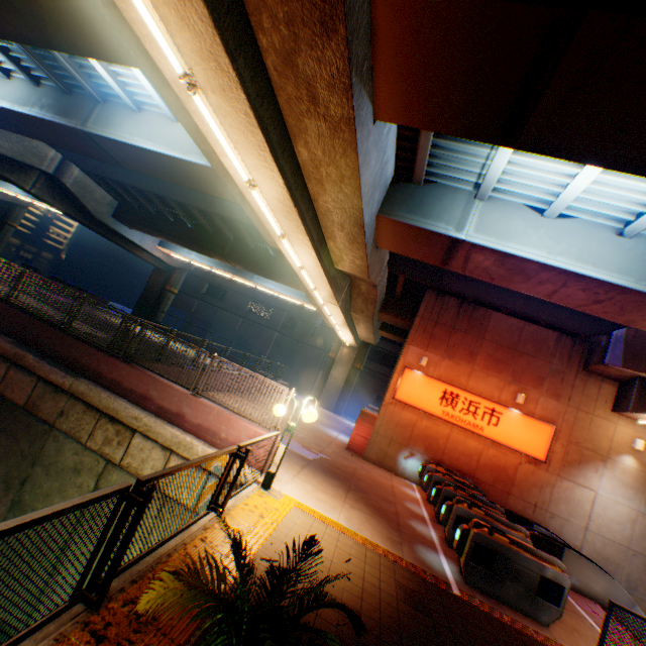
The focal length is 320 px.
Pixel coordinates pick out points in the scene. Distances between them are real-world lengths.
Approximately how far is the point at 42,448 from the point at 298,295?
19847mm

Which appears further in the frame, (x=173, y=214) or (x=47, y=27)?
(x=173, y=214)

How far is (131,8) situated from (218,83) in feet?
3.98

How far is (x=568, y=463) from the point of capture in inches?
539

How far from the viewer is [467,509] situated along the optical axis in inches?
343

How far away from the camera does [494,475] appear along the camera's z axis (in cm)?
1405

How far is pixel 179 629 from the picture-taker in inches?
126

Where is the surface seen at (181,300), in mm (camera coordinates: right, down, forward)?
(-20554, -3292, 46812)

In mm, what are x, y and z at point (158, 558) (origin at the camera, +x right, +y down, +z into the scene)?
(-2037, 2927, 4012)

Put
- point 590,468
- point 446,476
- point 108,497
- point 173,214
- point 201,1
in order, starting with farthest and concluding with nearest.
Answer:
1. point 173,214
2. point 590,468
3. point 446,476
4. point 201,1
5. point 108,497

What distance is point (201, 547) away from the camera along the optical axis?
4.51 metres

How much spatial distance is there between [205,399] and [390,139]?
8.26 meters

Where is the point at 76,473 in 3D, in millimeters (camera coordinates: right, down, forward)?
(-6602, 4037, 8641)

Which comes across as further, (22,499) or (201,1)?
(22,499)

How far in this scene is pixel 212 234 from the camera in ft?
76.7

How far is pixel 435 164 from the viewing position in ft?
28.9

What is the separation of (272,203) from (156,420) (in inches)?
249

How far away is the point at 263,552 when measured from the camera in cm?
501

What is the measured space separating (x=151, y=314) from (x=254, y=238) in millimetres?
19532

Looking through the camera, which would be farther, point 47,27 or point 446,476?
point 446,476

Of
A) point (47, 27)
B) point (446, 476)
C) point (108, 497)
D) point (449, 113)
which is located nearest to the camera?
point (108, 497)

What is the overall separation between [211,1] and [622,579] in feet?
68.3

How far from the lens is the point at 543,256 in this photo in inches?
327
